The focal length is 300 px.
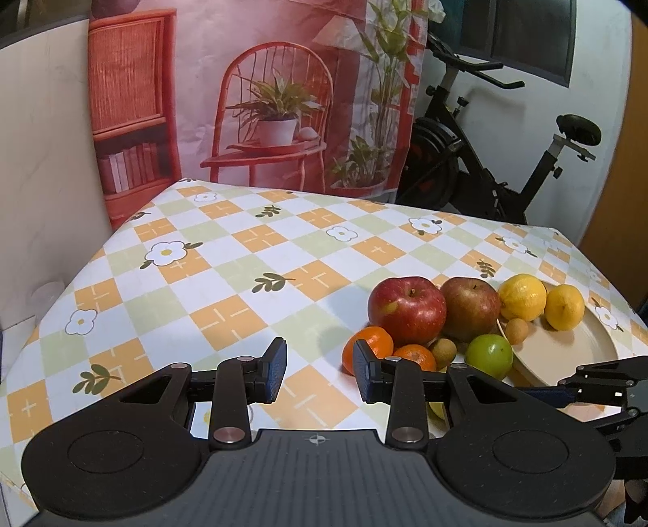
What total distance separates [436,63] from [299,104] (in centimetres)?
86.2

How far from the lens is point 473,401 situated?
0.223ft

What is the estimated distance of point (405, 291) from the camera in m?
0.24

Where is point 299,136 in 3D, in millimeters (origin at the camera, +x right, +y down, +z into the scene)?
(-59, -451, 919)

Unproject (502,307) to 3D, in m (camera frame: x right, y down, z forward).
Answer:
(0.200, 0.035, 0.283)

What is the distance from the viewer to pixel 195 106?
2.130 ft

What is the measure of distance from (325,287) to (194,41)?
69.5 centimetres

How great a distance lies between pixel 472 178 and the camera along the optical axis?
1.21 meters

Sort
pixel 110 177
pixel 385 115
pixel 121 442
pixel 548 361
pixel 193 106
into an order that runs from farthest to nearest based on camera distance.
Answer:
pixel 385 115 → pixel 193 106 → pixel 110 177 → pixel 548 361 → pixel 121 442

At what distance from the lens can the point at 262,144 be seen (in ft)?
2.79

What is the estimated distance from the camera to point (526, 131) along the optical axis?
43.89 inches

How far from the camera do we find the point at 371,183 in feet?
4.21

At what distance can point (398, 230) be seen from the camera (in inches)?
17.92

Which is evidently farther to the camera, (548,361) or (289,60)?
(289,60)

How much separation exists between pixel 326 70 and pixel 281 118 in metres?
0.24

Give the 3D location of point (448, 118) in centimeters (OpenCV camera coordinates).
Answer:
(61.1, -72.3, 118.6)

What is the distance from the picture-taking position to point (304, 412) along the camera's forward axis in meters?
0.21

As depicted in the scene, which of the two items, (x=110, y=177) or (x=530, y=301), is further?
(x=110, y=177)

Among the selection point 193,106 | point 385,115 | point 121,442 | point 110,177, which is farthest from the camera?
point 385,115

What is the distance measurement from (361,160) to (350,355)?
109.3 centimetres

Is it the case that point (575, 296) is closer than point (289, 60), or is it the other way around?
point (575, 296)

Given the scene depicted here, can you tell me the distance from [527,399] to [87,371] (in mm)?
299

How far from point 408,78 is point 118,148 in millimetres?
1145
